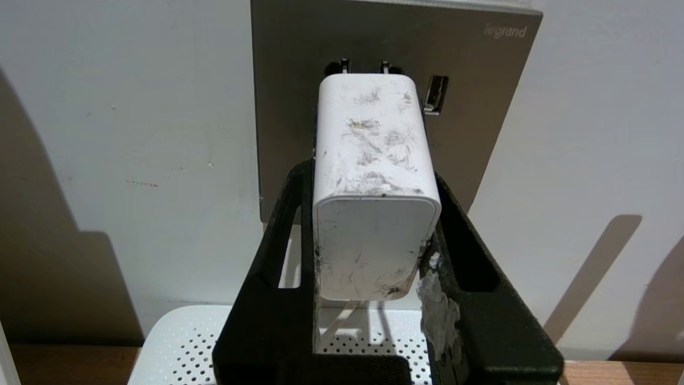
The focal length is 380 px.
At what distance from the camera does the spot at column 671, row 152 appear? Tell me briefly.
=> About 15.3cm.
Let me know the depth of the spot at column 602, row 358. Tell me briefly.
=> Around 24.3cm.
From the camera, how far is the spot at column 325, row 171? Tell me briefly.
=> Close to 9.2cm.
is the spot at column 81, row 207 nearer to camera compared to the spot at column 179, row 30
Return a boolean.
=> false
Tell me the distance between the spot at column 602, row 358 and the spot at column 671, row 152. Tell me briefly.
=> It comes to 15.4cm.
What's the distance from my viewpoint to the spot at column 541, row 175? Tell me briefly.
=> Looks like 15.7cm.
depth of the spot at column 50, row 190
Tell me briefly.
=> The spot at column 50, row 190 sits about 15.9cm away.
Can you measure the spot at column 50, row 190 to the spot at column 541, row 175? Tell me briefly.
=> roughly 20.6cm
